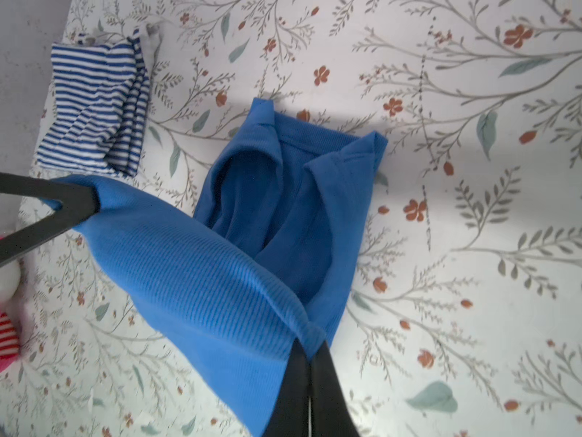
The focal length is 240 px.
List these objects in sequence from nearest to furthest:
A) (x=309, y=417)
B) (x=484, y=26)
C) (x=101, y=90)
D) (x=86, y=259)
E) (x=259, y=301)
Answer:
(x=309, y=417) → (x=259, y=301) → (x=484, y=26) → (x=101, y=90) → (x=86, y=259)

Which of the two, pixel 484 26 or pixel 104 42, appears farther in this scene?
pixel 104 42

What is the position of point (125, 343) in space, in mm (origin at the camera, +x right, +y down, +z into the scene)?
(-198, 141, 317)

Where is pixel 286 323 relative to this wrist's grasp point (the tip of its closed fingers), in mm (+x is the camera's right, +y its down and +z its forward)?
(-8, -11, -2)

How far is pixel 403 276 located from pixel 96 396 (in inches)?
15.76

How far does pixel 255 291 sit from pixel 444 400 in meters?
0.164

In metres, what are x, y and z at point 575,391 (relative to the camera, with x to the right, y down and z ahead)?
(0.170, 0.097, 0.133)

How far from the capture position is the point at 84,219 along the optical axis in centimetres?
15.2

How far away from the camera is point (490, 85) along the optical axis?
0.528 feet

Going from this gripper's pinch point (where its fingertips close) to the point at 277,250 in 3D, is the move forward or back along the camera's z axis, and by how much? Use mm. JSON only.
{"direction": "forward", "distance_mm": 113}

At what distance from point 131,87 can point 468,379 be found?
438 millimetres

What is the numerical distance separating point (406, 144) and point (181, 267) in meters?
0.174

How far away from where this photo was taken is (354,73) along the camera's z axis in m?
0.207

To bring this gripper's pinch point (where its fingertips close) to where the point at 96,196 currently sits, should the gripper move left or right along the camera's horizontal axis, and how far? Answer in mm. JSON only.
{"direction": "left", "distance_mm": 122}

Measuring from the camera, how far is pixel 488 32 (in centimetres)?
16.3

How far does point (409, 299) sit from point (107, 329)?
36.5 cm

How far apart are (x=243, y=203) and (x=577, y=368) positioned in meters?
0.258

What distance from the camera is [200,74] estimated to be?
0.957 ft

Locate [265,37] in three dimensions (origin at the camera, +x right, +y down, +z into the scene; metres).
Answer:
(-0.025, -0.176, 0.253)

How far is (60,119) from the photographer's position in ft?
1.295

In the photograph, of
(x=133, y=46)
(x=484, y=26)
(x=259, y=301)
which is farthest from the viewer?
(x=133, y=46)

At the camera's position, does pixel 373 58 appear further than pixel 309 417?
Yes

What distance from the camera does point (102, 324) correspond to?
13.33 inches

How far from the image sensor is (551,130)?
0.473 feet

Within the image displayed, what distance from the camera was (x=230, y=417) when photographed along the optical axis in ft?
0.792

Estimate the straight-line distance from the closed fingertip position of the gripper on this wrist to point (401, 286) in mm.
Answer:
115

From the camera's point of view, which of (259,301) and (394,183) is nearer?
(259,301)
